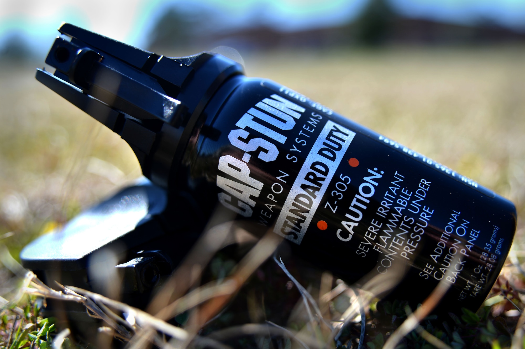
**Is the black aerosol can small enough across to fit a 20 millimetres opening? Answer in JSON.**
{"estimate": false}

**How far is the dry grass blade located at (136,314) located from the black aerosol can located at (286,171) in mm? Answer in JSON.**
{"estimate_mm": 44}

**Measure longest side of the black aerosol can. Measure in mm. Answer in JSON.**
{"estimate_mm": 118}

